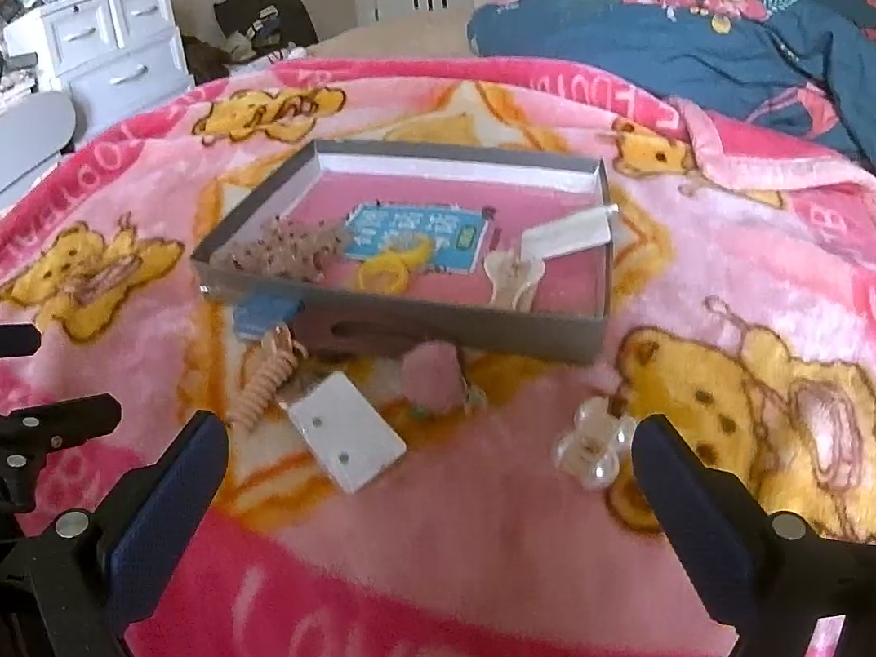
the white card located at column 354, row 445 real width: 4.1cm.
